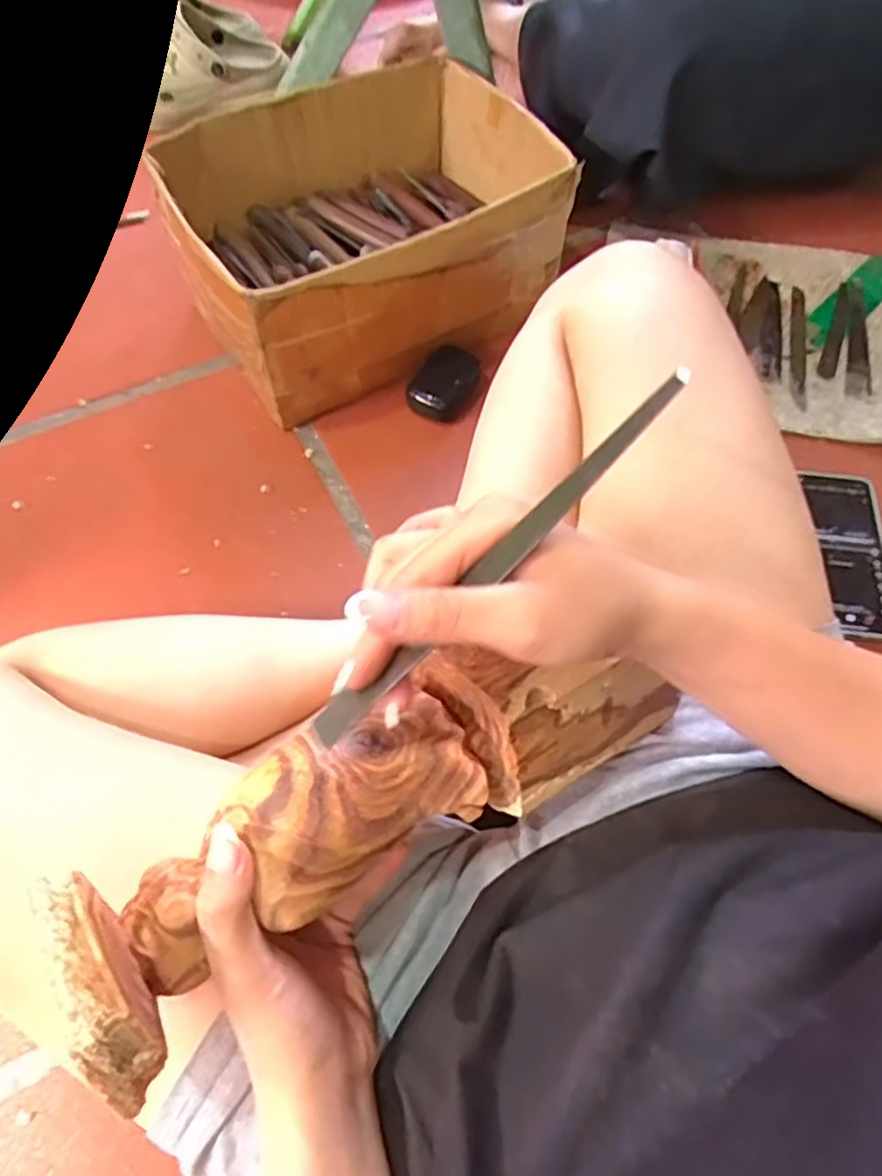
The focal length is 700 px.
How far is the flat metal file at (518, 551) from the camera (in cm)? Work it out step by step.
Edges: (315, 737), (687, 378)
Physical size ≈ 19.5 cm
Size in pixels = √((687 - 315)² + (737 - 378)²) = 517 px
Distance from the camera = focal length × physical size / size in pixels = 700 × 19.5 / 517 = 26.4 cm
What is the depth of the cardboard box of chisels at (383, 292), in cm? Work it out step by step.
Edges: (199, 313), (567, 150)
Physical size ≈ 38.1 cm
Size in pixels = √((567 - 199)² + (313 - 150)²) = 402 px
Distance from the camera = focal length × physical size / size in pixels = 700 × 38.1 / 402 = 66.3 cm
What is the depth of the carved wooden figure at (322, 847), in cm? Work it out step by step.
Edges: (78, 1074), (635, 662)
Physical size ≈ 30.4 cm
Size in pixels = √((635 - 78)² + (1074 - 662)²) = 693 px
Distance from the camera = focal length × physical size / size in pixels = 700 × 30.4 / 693 = 30.7 cm
